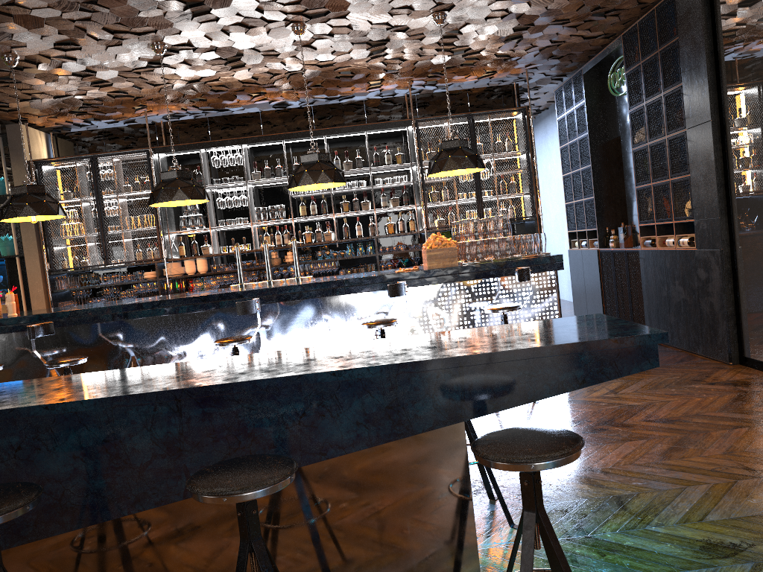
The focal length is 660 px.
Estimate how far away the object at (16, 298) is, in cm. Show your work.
Edge pixels: (15, 286), (16, 313)
Actual size ≈ 26.2 cm
Apparent size = √((16 - 15)² + (313 - 286)²) = 27 px
Depth = focal length × actual size / apparent size = 660 × 26.2 / 27 = 640.4 cm
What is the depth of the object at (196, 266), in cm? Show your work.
Edge pixels: (184, 265), (208, 265)
Actual size ≈ 32.6 cm
Apparent size = 208 - 184 = 24 px
Depth = focal length × actual size / apparent size = 660 × 32.6 / 24 = 896.5 cm
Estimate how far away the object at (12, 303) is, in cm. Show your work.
Edge pixels: (10, 290), (13, 316)
Actual size ≈ 24.2 cm
Apparent size = √((13 - 10)² + (316 - 290)²) = 26 px
Depth = focal length × actual size / apparent size = 660 × 24.2 / 26 = 614.3 cm
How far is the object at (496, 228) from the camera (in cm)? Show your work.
Edge pixels: (495, 215), (496, 238)
Actual size ≈ 21.0 cm
Apparent size = √((496 - 495)² + (238 - 215)²) = 23 px
Depth = focal length × actual size / apparent size = 660 × 21.0 / 23 = 602.6 cm
